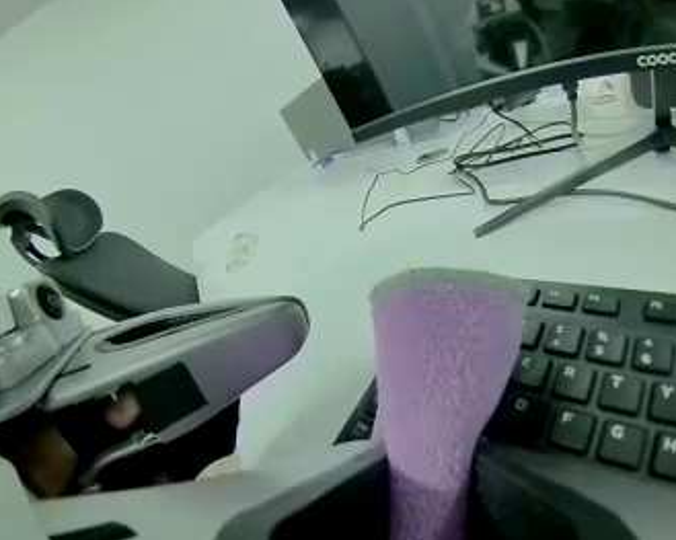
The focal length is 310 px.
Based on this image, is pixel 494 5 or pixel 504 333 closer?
pixel 504 333

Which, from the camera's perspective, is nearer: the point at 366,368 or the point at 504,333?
the point at 504,333

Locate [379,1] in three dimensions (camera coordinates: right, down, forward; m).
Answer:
(0.020, -0.233, 0.225)

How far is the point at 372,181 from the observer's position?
1.935 ft

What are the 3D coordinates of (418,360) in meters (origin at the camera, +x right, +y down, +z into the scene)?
(0.024, 0.028, 0.092)

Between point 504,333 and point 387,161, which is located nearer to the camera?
point 504,333

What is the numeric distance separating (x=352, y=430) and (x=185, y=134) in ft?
6.747

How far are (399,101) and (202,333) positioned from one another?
10.73 inches

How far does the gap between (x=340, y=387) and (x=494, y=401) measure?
14.4cm

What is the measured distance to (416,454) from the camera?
81 mm

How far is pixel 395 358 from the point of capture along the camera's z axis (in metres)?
0.097

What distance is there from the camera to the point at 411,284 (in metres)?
0.101

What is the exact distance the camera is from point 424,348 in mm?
92

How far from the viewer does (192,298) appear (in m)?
0.637

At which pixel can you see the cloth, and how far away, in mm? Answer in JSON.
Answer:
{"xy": [438, 417], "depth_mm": 82}

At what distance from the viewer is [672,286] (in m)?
0.109

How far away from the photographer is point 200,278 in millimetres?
755

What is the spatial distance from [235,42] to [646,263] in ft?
7.565
